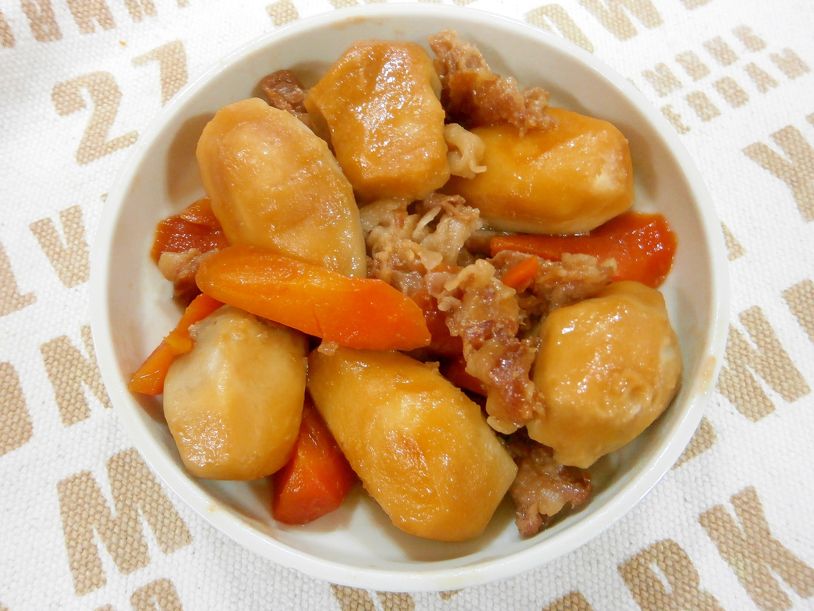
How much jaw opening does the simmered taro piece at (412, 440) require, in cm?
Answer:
roughly 3.2 cm
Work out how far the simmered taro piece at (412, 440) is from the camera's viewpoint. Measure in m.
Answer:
It's about 0.163 m away.
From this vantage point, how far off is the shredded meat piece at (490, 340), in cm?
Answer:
I'd say 16.6 cm.
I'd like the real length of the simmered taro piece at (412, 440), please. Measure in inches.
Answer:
Approximately 2.2 in.
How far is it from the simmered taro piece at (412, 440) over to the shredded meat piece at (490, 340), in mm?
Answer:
Looks like 29 mm.
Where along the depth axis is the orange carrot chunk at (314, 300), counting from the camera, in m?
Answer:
It's about 0.169 m away.
